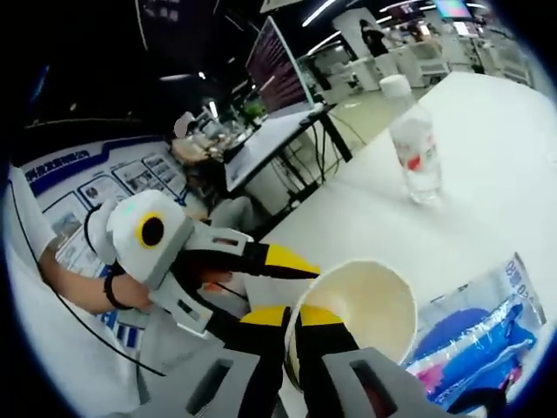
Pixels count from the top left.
In camera coordinates, point (344, 90) has a depth of 350 cm.
Measured from the camera, the cup at (361, 300) is 12 cm away.
The distance of point (279, 192) from the cup at (361, 300) is about 164 cm.
Of point (341, 113) and point (392, 299), the one nearer the lens is point (392, 299).
The segment joining point (326, 231) and point (392, 299) has a length of 21 cm.
